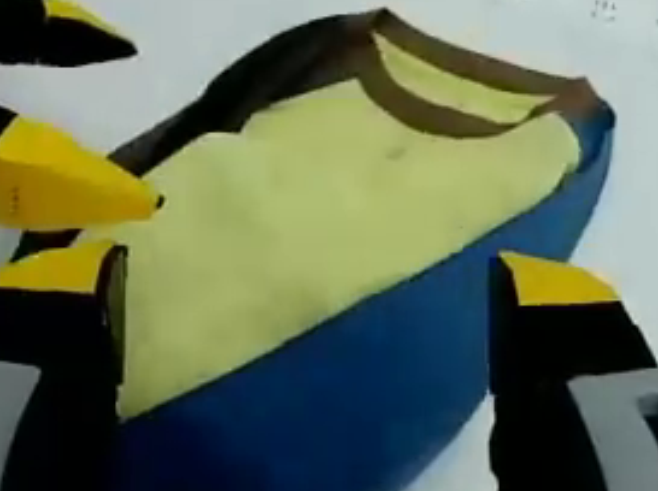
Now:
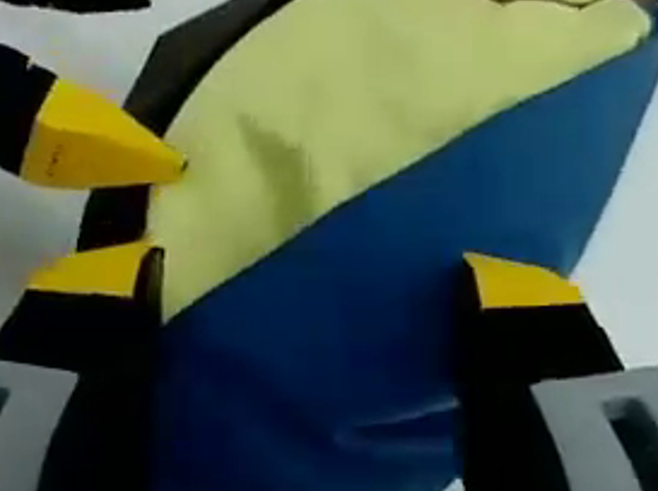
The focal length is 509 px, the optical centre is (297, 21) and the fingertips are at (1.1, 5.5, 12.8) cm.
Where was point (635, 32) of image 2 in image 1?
[561, 170]
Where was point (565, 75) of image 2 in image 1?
[478, 232]
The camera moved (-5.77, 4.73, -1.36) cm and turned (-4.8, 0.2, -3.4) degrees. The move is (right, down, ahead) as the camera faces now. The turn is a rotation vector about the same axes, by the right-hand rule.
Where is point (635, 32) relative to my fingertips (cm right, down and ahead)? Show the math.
Same point in image 1: (561, 170)
Lens distortion: too large to triangulate
Estimated depth ~ 20.3 cm
Right of the camera ~ 16.0 cm
Down from the camera ~ 0.5 cm
Offset = (right, down, depth) - fingertips = (16.0, 0.5, 20.3) - (1.1, 5.5, 12.8) = (14.9, -5.0, 7.5) cm
Between the fingers? no
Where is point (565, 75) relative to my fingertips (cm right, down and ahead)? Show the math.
Same point in image 1: (478, 232)
Lens distortion: too large to triangulate
Estimated depth ~ 18.3 cm
Right of the camera ~ 10.7 cm
Down from the camera ~ 2.2 cm
Offset = (right, down, depth) - fingertips = (10.7, 2.2, 18.3) - (1.1, 5.5, 12.8) = (9.6, -3.3, 5.5) cm
Between the fingers? no
